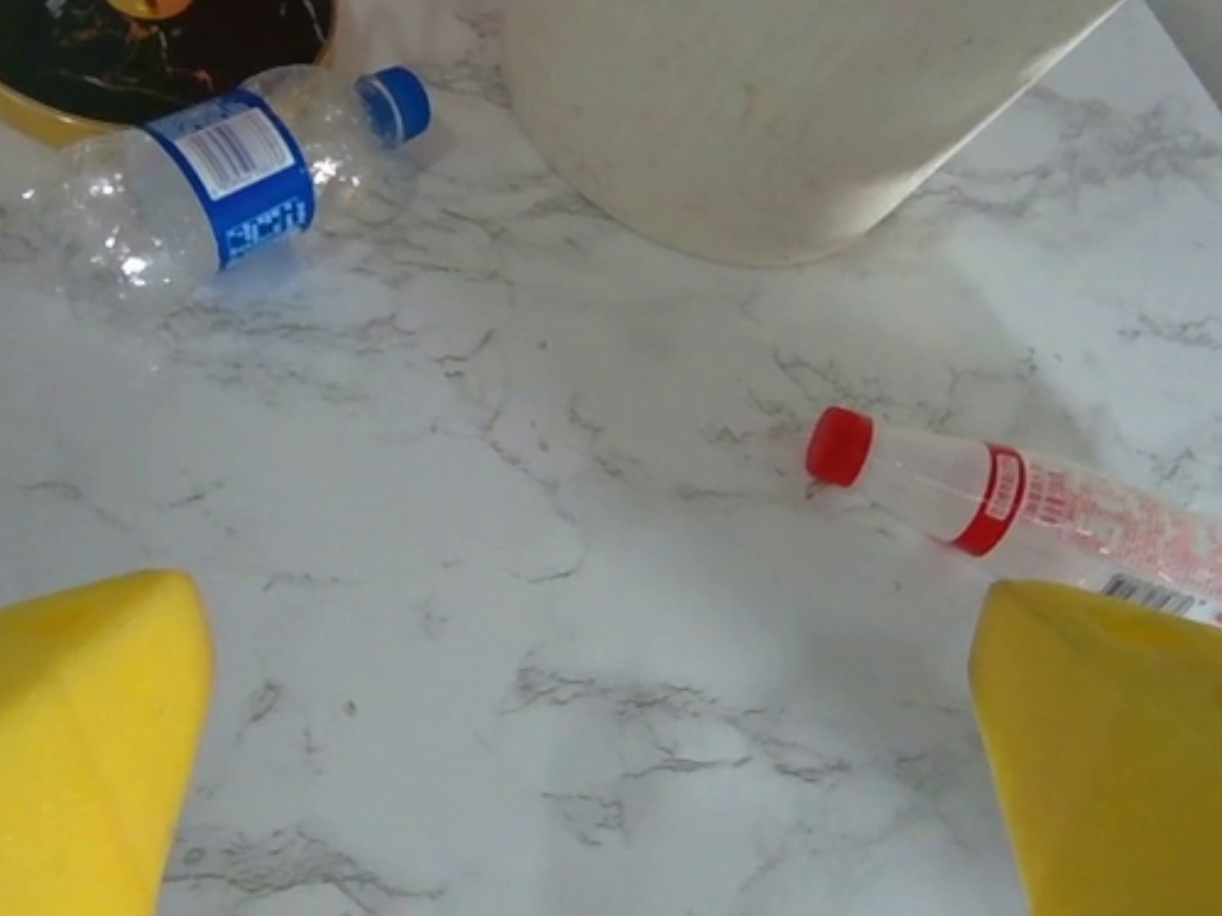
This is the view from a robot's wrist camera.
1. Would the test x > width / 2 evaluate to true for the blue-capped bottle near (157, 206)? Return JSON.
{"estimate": "no"}
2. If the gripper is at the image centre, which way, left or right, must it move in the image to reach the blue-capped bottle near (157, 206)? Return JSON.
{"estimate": "left"}
